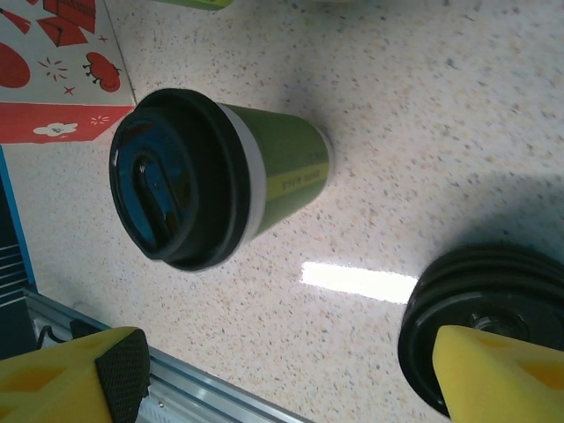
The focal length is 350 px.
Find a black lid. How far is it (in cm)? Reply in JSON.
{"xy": [181, 185], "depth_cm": 14.7}
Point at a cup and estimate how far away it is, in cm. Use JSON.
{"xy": [206, 172], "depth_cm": 13.9}
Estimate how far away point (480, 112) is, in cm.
18.7
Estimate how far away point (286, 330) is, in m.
0.306
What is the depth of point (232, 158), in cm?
14.2
